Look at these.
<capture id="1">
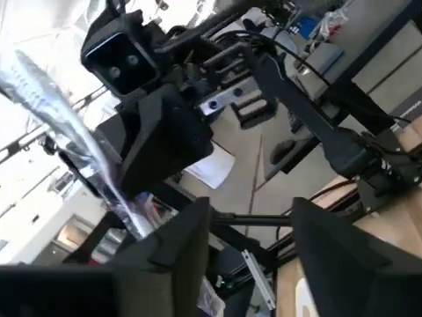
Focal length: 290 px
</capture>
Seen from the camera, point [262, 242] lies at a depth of 78 cm.
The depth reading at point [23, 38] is 314 cm.
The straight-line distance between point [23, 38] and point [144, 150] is 380 cm.
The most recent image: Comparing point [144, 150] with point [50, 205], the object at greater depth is point [50, 205].
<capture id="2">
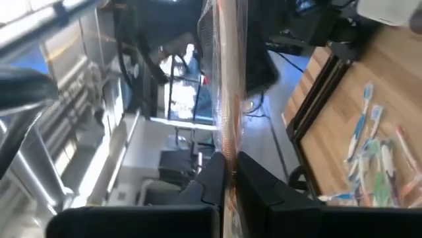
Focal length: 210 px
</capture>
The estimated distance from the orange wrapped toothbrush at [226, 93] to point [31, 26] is 197 cm.
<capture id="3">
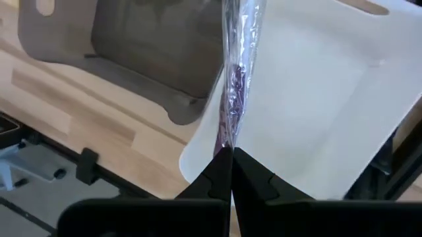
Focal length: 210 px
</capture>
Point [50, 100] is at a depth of 31 cm.
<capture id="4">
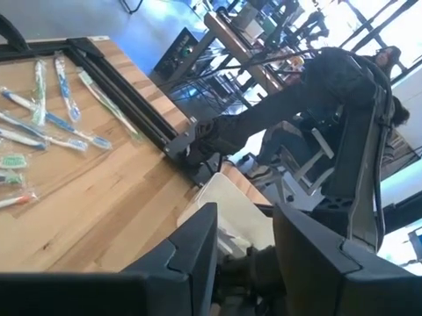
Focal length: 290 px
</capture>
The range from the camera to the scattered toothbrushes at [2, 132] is 43 cm.
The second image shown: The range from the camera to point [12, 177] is 252 cm.
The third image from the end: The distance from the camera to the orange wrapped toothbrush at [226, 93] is 10 cm.
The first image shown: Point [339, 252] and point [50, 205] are 515 cm apart.
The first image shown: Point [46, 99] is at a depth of 15 cm.
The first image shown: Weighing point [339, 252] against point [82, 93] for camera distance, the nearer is point [339, 252].
